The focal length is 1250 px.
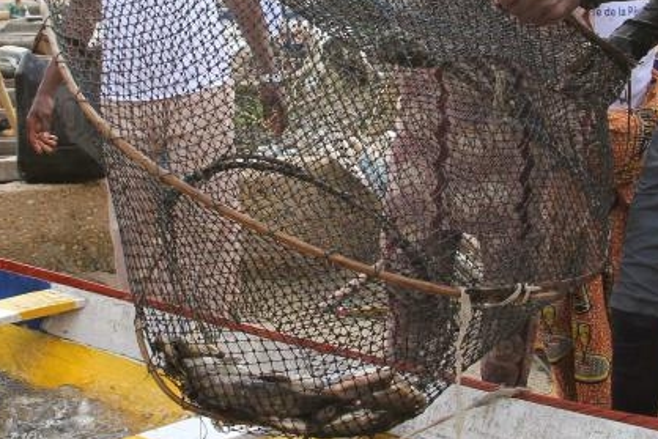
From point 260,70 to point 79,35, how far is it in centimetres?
48

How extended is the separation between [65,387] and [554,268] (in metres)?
2.05

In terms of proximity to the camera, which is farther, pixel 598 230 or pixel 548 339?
pixel 548 339

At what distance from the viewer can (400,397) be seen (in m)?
3.00

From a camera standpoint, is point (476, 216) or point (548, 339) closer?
point (476, 216)

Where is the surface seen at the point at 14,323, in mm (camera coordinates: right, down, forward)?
(-1138, 371, 4651)

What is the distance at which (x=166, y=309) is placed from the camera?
3123 millimetres

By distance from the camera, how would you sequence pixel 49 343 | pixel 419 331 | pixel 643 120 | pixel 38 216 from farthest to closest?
pixel 38 216 → pixel 49 343 → pixel 643 120 → pixel 419 331

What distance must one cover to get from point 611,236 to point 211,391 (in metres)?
1.65

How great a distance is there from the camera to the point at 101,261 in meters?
7.04

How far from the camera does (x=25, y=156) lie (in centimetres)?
695

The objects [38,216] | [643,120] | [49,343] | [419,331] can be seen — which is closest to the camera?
[419,331]

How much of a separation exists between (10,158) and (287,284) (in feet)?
17.4

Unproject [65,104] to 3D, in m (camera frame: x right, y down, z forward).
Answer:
(-1.20, -0.53, 5.72)

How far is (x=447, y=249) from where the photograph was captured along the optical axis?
3.12 m

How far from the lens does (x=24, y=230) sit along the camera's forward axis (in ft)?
22.4

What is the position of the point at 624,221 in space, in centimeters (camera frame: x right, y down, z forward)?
(97, 0, 409)

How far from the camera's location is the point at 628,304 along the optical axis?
10.0 ft

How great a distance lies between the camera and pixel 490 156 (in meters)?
3.12

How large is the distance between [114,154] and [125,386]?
1421 millimetres

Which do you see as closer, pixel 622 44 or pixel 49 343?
pixel 622 44

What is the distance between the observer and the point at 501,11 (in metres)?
2.87

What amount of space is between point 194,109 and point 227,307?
23.1 inches
